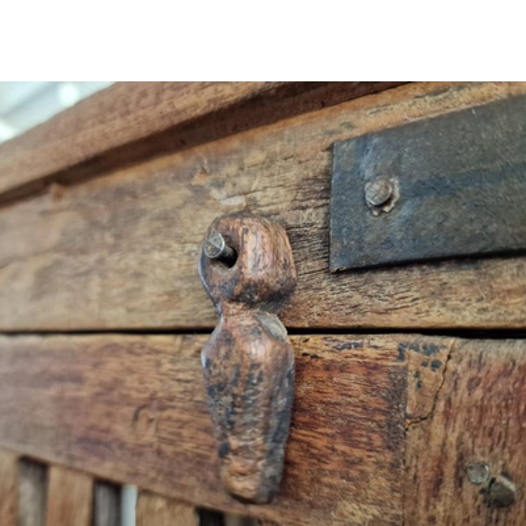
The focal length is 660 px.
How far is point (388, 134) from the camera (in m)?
0.167
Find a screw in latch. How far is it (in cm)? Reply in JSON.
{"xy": [381, 194], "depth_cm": 16.6}
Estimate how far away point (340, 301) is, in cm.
17.6
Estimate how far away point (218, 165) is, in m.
0.200
